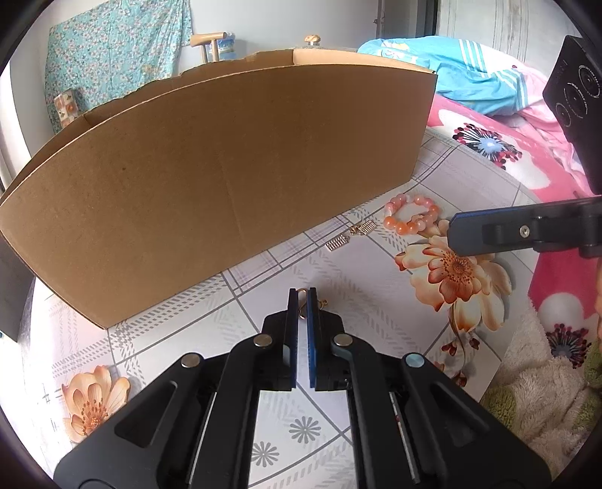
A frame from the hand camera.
How far is it from the spot at pixel (323, 218) over to the spot at pixel (446, 66) in mm? A rough figure will do. Format: JSON
=> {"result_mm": 661}
Camera distance of the spot at pixel (174, 183) in mm? A rough figure will do. Format: JSON
=> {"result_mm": 86}
Relative to the camera, is the spot at pixel (452, 376) nearer than the spot at pixel (379, 53)? Format: JSON
=> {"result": true}
The spot at pixel (379, 53) and the spot at pixel (423, 187): distance in mm? A rough figure will do. Format: JSON
=> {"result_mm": 620}
Tell me how far into the scene the spot at pixel (423, 187) sits, measured from the camera. Use mm. A rough figure will do. Format: JSON
=> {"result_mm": 205}
Is the spot at pixel (446, 66) less than 200 mm out from the lens? Format: JSON
=> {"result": false}
